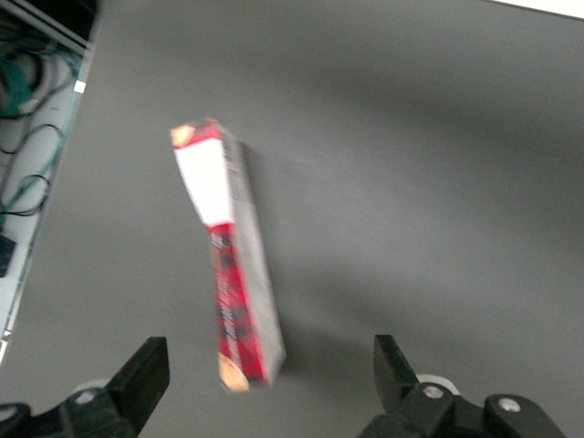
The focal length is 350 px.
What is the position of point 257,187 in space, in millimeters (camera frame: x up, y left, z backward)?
(40, 41, -391)

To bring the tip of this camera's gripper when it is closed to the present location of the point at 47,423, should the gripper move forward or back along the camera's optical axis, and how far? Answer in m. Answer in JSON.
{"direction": "back", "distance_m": 0.064}

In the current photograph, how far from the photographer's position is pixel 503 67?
0.35 meters

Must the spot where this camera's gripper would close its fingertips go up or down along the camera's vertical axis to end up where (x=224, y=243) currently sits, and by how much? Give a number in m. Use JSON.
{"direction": "up", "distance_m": 0.035}

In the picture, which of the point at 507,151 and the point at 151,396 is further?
the point at 507,151

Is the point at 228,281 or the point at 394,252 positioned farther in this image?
the point at 394,252

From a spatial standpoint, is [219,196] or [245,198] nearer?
[219,196]

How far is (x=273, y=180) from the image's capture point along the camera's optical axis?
0.39 metres

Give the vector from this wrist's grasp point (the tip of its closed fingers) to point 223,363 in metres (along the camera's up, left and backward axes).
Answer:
(-0.070, 0.051, -0.146)

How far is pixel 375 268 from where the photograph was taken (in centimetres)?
36.7

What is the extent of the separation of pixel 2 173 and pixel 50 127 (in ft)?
0.85

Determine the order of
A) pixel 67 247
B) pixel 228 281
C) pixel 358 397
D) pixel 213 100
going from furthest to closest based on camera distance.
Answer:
pixel 67 247
pixel 213 100
pixel 358 397
pixel 228 281

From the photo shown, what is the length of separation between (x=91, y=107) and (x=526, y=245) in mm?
507

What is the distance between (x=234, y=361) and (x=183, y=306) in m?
0.13

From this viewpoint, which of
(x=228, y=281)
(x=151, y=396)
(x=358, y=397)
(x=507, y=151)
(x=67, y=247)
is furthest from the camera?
(x=67, y=247)

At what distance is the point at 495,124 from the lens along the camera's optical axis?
1.140 feet

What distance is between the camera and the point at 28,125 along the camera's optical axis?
121.0 centimetres

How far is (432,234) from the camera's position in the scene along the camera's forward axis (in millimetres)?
357

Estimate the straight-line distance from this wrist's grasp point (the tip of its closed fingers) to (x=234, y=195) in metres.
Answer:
0.20

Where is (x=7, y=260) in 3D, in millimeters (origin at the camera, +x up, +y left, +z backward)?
(-129, 1009, -1238)

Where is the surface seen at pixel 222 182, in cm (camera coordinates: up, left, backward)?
(3.7, 6.5, -31.7)

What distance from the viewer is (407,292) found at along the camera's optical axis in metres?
0.36

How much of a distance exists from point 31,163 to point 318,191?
4.145ft

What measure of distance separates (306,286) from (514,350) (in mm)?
213

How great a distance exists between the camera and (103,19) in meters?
0.43

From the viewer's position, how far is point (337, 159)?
1.232 feet

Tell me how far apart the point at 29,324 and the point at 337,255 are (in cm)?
39.7
